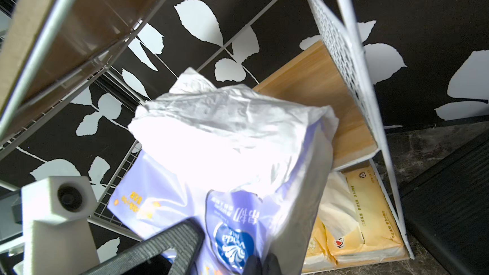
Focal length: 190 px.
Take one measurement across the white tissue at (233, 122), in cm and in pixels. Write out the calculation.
Actual size ~ 7.3 cm
Endpoints: (215, 189), (244, 85)
Apparent size = sqrt((244 - 215)**2 + (189 - 85)**2) = 108 px
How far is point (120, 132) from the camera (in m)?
0.70
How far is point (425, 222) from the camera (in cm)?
24.0
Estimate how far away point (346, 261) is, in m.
0.29
